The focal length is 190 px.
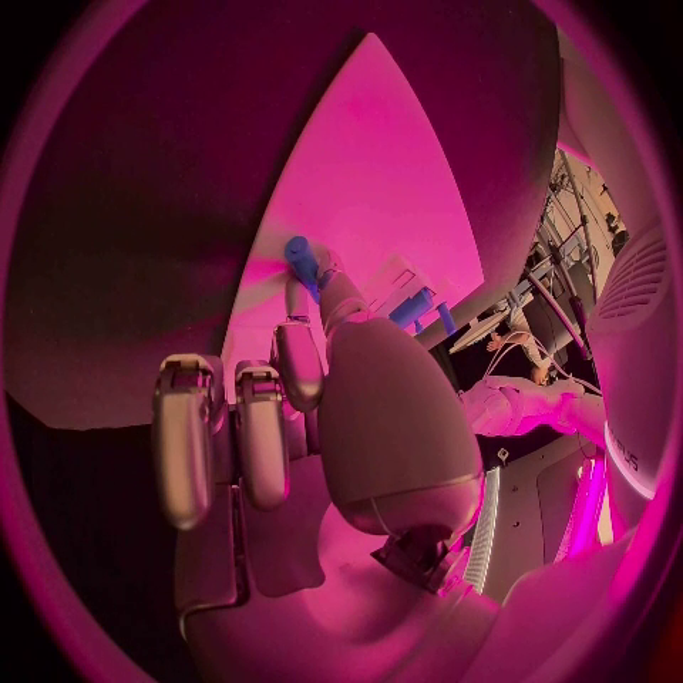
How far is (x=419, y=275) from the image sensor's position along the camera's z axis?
165mm

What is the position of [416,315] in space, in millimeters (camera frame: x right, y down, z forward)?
(82, -21, 188)

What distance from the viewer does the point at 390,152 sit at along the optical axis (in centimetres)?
7.9

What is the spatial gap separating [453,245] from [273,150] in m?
0.181

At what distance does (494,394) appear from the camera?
32.5 centimetres

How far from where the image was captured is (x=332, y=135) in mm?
65

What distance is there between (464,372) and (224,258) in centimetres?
266.9

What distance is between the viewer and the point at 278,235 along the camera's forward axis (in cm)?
9.7

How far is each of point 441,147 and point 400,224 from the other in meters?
0.052

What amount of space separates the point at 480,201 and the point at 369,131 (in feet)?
0.428

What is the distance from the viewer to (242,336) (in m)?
0.158

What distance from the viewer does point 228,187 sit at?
0.068 m

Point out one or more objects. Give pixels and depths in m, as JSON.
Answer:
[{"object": "board", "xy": [374, 171], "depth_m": 0.086}]

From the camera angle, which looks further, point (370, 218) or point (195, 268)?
point (370, 218)

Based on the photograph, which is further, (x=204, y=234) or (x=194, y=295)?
(x=194, y=295)

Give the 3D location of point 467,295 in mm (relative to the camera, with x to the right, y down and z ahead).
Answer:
(261, -73, 326)

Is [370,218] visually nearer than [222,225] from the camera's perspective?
No

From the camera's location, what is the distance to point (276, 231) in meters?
0.094
